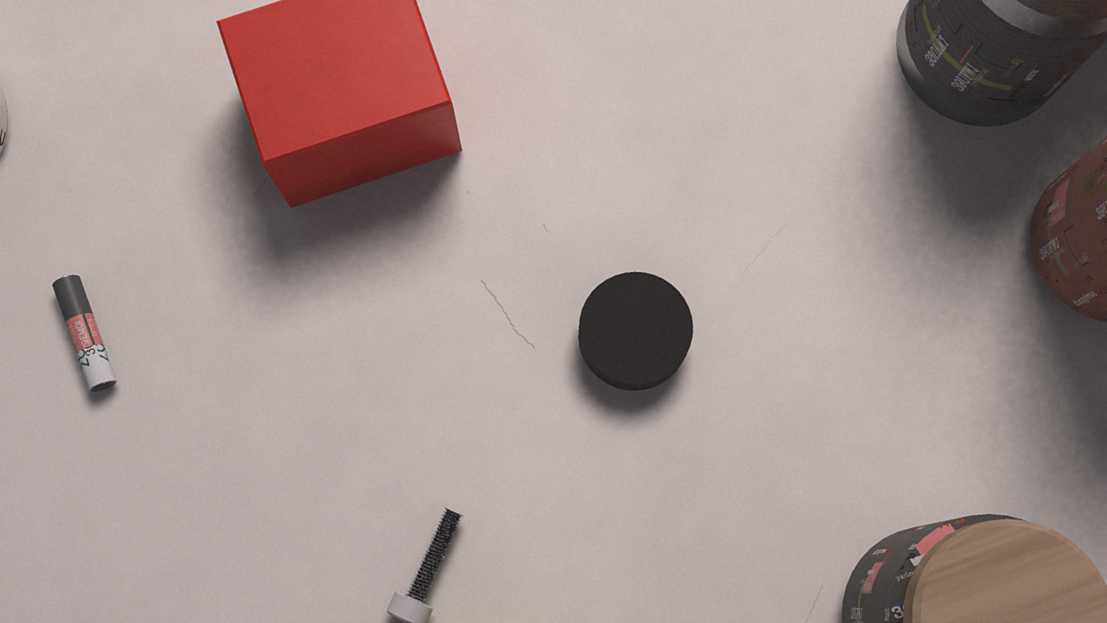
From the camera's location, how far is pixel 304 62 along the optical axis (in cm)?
49.7

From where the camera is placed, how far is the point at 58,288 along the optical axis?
52.7 centimetres

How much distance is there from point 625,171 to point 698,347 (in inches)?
2.92

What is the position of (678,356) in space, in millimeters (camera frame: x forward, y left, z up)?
(514, -45, -16)

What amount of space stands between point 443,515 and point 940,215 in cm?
22.1

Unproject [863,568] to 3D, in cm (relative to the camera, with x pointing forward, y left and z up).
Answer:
(49.5, -10.9, -9.0)

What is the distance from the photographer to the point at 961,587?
0.417 metres

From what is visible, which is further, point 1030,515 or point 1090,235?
point 1030,515

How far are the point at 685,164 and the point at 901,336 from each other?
10.6 centimetres

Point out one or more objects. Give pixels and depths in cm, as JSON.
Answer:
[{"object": "battery", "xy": [84, 333], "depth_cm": 52.3}, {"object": "bolt", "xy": [413, 600], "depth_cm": 50.2}]

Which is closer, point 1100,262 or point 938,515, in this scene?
point 1100,262

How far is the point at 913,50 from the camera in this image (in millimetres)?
535

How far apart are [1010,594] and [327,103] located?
276 millimetres

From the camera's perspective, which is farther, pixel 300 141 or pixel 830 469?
pixel 830 469

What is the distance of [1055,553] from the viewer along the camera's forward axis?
0.419 meters

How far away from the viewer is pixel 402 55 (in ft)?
1.631

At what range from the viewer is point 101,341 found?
52.7 centimetres

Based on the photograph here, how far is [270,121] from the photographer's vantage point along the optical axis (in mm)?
492
